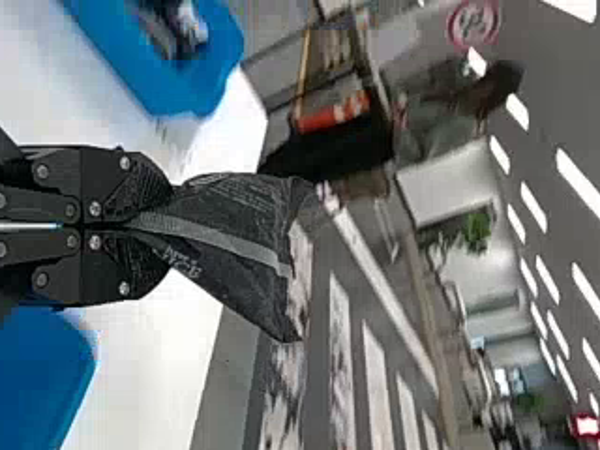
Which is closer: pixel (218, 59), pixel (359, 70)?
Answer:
Pixel (218, 59).
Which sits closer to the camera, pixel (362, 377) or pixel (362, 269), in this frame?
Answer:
Pixel (362, 377).
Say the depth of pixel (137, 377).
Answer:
Approximately 0.36 m.
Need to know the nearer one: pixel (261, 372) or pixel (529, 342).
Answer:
Pixel (261, 372).
